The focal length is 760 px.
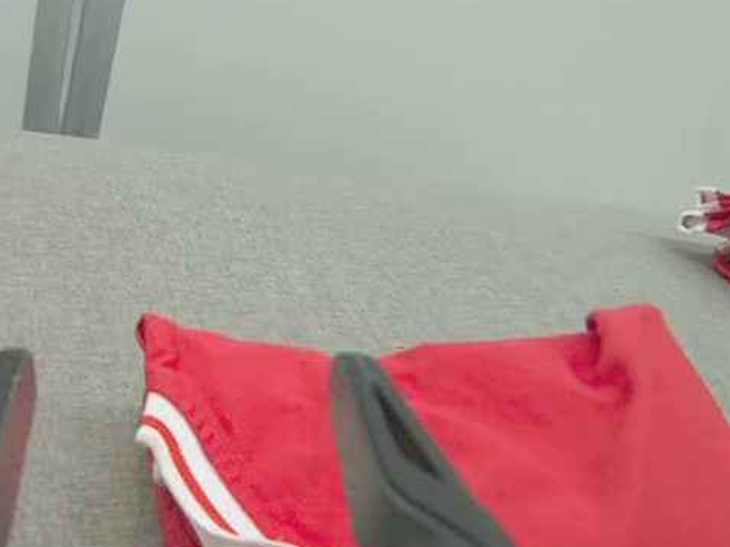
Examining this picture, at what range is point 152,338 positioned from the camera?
19.8 centimetres

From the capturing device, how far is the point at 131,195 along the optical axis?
359 mm

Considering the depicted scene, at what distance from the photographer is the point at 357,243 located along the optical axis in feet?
1.307

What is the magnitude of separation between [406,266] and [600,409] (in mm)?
170

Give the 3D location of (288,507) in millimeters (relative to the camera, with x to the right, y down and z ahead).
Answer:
(-17, 56, 178)

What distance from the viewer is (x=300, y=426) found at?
0.649 feet

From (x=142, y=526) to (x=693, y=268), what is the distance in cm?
46.8

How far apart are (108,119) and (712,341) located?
1.787ft

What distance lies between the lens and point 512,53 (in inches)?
35.73

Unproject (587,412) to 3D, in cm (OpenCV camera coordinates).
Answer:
(6.2, 4.0, 23.4)

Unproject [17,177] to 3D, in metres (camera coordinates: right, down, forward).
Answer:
(-0.164, -0.049, 0.337)

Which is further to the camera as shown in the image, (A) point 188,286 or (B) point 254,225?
(B) point 254,225

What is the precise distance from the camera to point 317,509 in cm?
18.0

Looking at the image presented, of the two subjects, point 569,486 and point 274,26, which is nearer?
point 569,486

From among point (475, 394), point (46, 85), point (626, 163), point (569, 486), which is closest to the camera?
point (569, 486)

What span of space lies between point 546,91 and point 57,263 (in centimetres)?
77.7

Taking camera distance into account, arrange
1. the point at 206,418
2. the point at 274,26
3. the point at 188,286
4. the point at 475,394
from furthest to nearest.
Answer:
the point at 274,26 → the point at 188,286 → the point at 475,394 → the point at 206,418

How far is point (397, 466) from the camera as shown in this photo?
0.085 meters

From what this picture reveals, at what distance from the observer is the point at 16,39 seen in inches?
25.16

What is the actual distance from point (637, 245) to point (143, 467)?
0.437m

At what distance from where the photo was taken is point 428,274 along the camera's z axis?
1.302 feet

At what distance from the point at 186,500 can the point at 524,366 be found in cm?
11.8
